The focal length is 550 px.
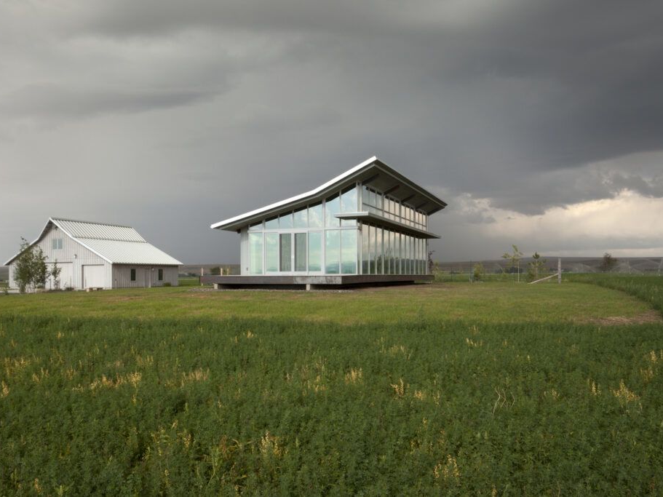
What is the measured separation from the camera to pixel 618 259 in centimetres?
7906

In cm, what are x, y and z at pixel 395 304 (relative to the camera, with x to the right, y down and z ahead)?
(232, 204, 2021)

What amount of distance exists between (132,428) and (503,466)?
15.4ft

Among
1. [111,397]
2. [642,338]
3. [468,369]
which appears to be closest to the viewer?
[111,397]

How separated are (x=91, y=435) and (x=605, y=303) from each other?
19.5 metres

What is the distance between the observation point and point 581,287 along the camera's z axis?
1260 inches

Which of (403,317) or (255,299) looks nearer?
(403,317)

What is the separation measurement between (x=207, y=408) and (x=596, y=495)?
4.96m

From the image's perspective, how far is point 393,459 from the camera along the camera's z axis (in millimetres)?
6534

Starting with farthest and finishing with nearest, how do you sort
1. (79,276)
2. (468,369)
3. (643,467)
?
(79,276), (468,369), (643,467)

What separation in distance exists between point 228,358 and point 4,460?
445 cm

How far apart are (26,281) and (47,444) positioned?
39.8m

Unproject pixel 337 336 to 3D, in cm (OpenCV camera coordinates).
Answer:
(13, 197, 1241)

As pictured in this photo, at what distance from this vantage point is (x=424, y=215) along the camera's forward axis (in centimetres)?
4585

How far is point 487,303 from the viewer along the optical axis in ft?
68.1

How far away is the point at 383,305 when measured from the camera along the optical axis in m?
19.7

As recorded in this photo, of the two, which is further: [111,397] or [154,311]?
[154,311]

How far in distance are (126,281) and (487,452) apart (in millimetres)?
45888

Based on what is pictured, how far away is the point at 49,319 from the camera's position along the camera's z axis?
15.9 meters

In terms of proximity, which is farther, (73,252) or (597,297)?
(73,252)

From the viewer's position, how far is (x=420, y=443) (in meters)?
6.99

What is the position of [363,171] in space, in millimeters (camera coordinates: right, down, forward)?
(1682, -4060, 29228)

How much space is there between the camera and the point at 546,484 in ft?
20.1
